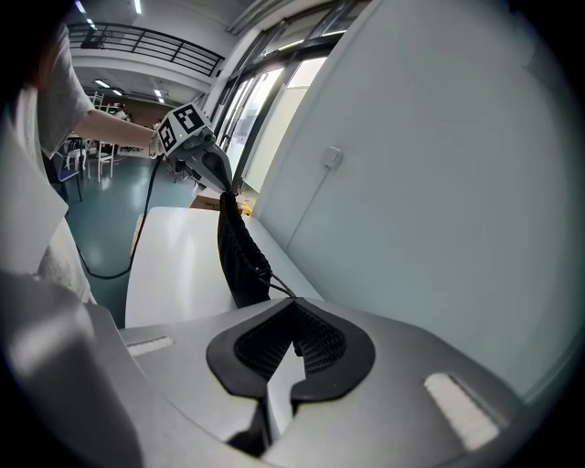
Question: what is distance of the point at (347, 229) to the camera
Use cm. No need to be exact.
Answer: ~58 centimetres

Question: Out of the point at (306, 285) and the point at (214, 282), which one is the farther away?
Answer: the point at (306, 285)

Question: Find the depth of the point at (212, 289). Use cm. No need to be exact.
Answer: ~35 centimetres

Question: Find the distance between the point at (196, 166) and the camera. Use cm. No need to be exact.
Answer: ~22 centimetres

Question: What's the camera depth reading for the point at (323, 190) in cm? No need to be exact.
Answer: ~65 centimetres

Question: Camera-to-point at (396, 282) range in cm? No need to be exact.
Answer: ~45 centimetres

